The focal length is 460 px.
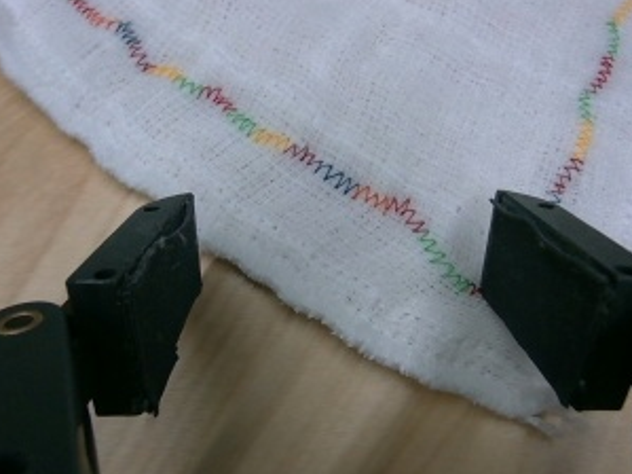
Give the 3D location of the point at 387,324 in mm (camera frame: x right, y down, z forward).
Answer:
(16, 20, 102)

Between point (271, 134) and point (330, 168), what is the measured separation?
0.061 ft

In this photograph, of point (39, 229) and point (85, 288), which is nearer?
point (85, 288)

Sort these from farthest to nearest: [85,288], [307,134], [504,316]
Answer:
[307,134], [504,316], [85,288]

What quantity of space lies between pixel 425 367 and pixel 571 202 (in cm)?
5.2

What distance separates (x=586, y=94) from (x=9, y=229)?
6.15 inches

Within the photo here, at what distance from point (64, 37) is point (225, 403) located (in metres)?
0.12

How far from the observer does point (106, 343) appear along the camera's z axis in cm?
6.7

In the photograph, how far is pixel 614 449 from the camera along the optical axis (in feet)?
0.31

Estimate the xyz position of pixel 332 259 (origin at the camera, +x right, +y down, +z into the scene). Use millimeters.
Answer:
(4, 5, 106)

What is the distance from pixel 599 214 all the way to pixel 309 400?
3.24 inches

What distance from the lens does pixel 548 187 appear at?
104 mm

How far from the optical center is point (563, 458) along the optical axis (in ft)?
0.31

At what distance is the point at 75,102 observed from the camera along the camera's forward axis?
12.5 centimetres

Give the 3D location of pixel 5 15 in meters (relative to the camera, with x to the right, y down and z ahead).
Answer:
(-0.094, -0.067, 0.137)

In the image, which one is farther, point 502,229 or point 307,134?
point 307,134

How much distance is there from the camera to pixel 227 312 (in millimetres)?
104

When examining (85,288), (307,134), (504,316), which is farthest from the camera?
(307,134)

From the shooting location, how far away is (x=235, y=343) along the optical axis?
0.10m

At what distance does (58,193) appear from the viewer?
114 millimetres

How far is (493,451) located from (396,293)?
0.124 ft

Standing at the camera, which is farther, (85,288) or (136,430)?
(136,430)

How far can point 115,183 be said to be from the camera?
0.379ft
